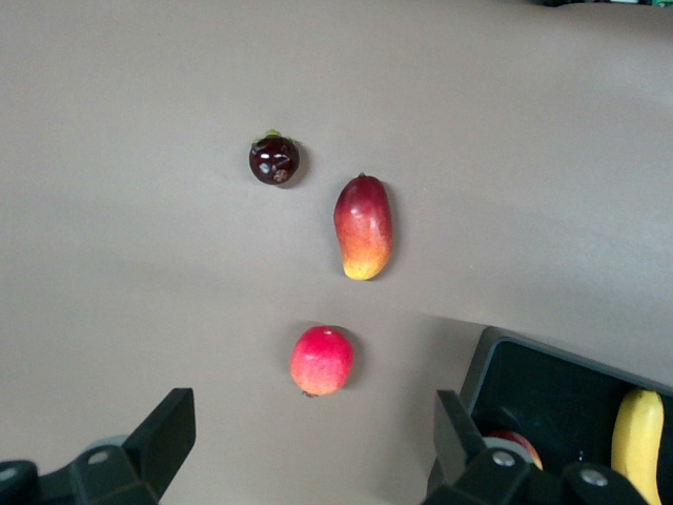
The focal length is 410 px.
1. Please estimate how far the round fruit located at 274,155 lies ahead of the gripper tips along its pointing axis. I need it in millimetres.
332 mm ahead.
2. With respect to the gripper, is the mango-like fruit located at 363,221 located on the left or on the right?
Right!
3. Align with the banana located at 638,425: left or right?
right
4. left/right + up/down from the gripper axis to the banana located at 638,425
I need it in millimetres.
The in-plane displacement from the gripper axis to the banana located at 638,425 amounts to 325 mm right and 138 mm down.
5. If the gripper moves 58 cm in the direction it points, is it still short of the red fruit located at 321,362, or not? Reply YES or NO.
NO
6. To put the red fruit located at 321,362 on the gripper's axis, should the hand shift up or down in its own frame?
In the gripper's frame, the vertical direction toward the red fruit located at 321,362 is down.
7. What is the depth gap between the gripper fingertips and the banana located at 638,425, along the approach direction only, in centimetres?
About 25.1 cm, forward only.
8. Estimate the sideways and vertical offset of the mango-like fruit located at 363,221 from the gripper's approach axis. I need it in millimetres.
Aligning the claw with the mango-like fruit located at 363,221 in the gripper's own frame takes 36 mm right and 76 mm up.
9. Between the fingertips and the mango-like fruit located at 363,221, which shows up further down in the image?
In the image, the fingertips appear further down.
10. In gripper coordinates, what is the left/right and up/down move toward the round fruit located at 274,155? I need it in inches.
To center the round fruit located at 274,155 on the tool axis, the gripper moves 2.6 in left and 6.1 in up.
